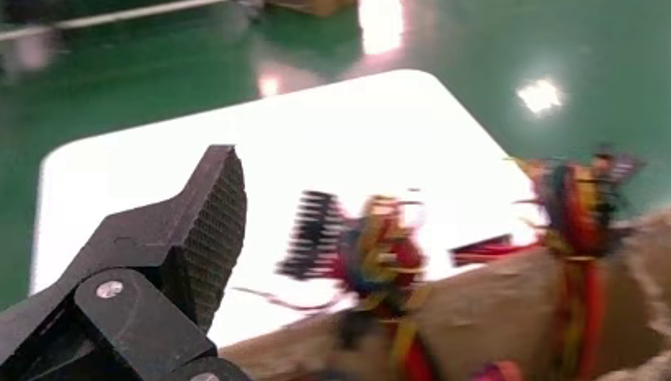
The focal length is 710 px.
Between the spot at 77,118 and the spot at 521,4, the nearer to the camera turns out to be the spot at 77,118.
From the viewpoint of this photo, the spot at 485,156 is 0.94m away.
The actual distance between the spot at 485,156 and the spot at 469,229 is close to 0.15m.
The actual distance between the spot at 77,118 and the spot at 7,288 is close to 0.78m.
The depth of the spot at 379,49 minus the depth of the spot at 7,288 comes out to 0.83m.
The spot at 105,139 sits 1.05m from the camera.
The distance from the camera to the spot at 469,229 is 0.83m.
